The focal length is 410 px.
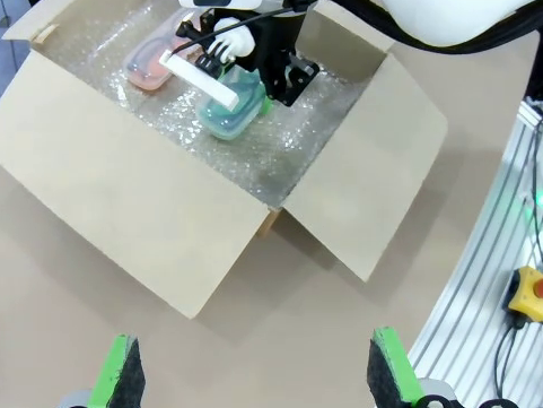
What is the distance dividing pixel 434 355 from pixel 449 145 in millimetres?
339

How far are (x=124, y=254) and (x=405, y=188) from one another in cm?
30.9

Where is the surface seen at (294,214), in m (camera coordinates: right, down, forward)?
(0.021, 0.009, 0.379)

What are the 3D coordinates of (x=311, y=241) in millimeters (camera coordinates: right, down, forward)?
(48, 44, 488)

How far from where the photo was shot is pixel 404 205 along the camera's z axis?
44.2 cm

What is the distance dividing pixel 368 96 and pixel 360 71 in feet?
0.345

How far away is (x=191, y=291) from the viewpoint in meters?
0.375

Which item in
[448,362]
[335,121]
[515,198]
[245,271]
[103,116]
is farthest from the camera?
[515,198]

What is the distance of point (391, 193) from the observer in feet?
1.426

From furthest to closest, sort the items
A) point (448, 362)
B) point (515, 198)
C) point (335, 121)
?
point (515, 198)
point (448, 362)
point (335, 121)

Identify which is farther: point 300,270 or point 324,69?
point 324,69

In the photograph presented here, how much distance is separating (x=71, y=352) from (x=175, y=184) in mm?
230

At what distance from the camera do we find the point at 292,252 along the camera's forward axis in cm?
48.0

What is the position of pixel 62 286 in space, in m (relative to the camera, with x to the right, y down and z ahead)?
(-0.243, 0.094, 0.427)

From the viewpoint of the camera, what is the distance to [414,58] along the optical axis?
0.605 m

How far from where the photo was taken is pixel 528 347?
64.3 cm

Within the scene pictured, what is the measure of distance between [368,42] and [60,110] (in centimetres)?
37.4

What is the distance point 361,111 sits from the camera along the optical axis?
1.410 ft

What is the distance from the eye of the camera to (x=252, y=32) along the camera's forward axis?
0.359 meters

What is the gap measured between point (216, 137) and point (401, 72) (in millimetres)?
242

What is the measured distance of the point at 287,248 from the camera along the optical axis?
1.577ft

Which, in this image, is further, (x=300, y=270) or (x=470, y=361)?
(x=470, y=361)

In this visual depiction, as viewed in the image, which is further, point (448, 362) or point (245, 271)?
point (448, 362)
